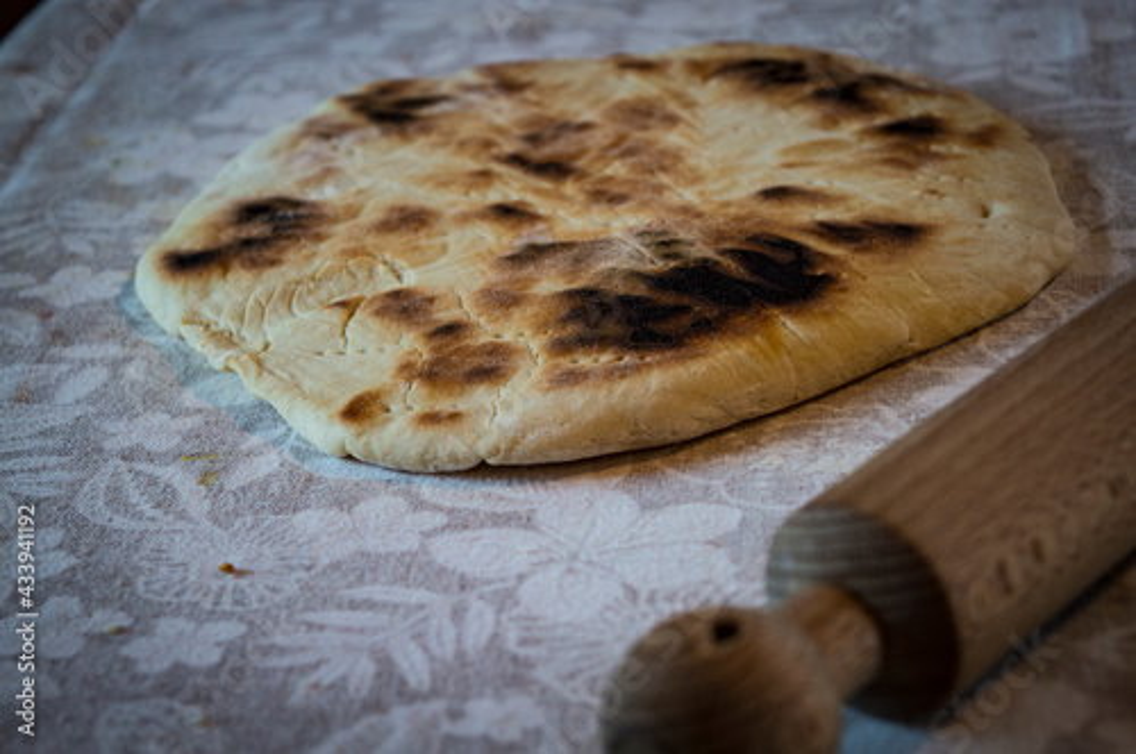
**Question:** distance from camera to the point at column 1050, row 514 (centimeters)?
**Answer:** 37.2 centimeters.

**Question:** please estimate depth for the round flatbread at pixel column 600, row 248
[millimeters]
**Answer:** 482 millimeters.

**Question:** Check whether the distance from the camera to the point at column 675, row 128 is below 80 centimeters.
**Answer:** Yes.

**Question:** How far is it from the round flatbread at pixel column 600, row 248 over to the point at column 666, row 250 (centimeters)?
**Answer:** 1.7 centimeters.

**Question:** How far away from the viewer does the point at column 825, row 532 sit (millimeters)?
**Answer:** 369 millimeters.

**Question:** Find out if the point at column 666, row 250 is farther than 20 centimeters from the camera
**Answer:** Yes.

